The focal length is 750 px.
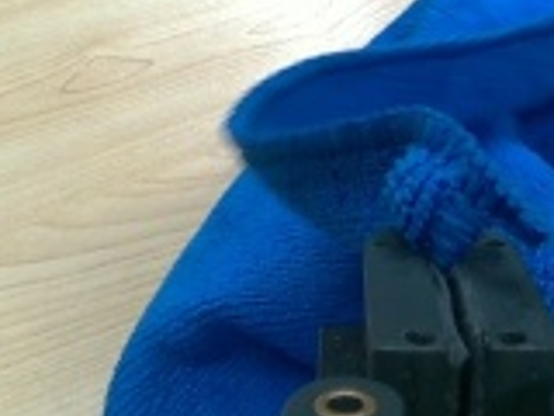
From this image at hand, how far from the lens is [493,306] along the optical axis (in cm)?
8.3

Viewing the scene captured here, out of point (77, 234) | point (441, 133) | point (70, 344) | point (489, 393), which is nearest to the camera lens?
point (489, 393)

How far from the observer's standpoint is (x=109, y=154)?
0.237 meters

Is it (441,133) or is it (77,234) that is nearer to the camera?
(441,133)

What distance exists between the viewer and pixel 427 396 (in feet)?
0.253

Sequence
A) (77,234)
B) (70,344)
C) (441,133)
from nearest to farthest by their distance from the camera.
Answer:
(441,133) → (70,344) → (77,234)

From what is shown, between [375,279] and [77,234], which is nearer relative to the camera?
[375,279]

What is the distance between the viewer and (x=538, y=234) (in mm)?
100

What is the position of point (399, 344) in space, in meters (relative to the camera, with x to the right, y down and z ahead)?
(0.013, 0.014, 0.077)

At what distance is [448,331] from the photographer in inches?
3.21

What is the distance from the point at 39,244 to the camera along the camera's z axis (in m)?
0.215

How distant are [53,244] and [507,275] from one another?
0.504 feet

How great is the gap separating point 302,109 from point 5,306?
11.6cm

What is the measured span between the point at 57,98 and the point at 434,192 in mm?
183

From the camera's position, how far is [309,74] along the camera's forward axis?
0.122m

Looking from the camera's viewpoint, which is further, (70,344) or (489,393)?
(70,344)

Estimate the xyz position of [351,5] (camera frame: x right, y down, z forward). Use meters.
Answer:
(0.029, -0.077, 0.288)

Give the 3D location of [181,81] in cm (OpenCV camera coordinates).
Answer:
(-3.1, -4.2, 25.9)

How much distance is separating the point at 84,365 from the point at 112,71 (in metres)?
0.112

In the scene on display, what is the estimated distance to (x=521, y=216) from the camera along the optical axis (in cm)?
10.0

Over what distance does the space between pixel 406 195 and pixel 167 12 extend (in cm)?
20.5

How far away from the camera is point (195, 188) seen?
22.8cm

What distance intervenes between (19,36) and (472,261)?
0.223 m
